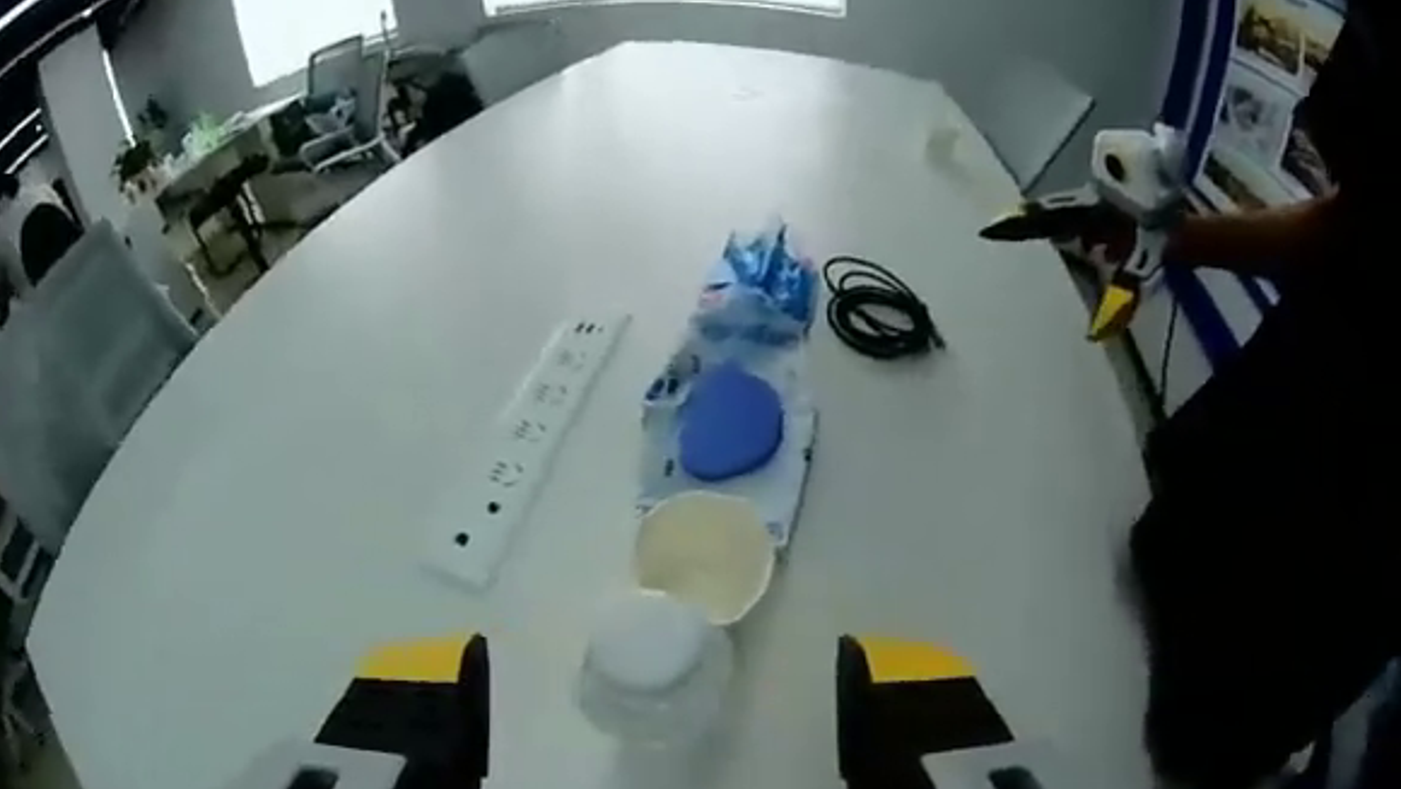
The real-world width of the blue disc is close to 0.079 metres.
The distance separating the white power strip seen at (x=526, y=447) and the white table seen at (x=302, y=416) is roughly 0.283 metres.
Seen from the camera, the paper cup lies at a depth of 0.262 metres.
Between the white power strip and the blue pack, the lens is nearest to the white power strip.
